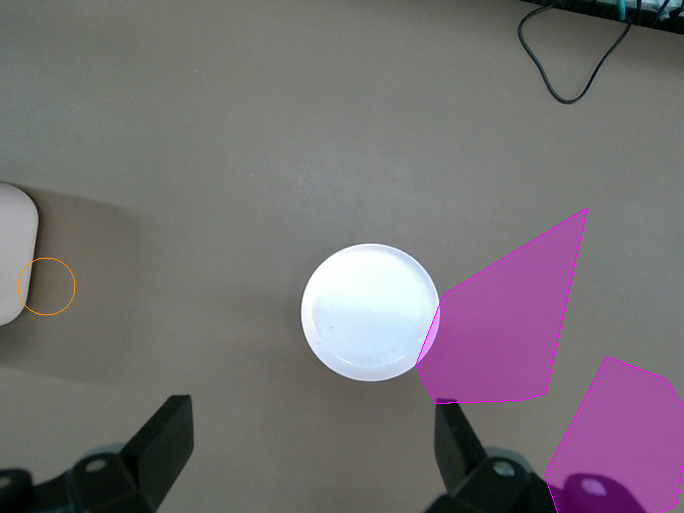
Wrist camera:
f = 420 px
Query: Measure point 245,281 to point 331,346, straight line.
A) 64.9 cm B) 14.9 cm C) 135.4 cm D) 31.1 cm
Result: B)
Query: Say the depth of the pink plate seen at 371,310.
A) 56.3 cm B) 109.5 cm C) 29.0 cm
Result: A)
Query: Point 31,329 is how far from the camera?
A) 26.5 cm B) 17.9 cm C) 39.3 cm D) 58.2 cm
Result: D)
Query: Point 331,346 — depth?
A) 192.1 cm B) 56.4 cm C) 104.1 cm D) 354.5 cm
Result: B)
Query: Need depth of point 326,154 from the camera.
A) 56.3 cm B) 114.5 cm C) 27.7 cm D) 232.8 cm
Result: A)
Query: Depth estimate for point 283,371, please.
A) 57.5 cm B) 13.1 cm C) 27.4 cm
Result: A)
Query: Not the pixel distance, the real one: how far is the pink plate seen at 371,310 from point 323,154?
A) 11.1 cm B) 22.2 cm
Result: B)
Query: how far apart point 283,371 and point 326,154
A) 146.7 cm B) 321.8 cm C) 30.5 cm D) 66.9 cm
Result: C)
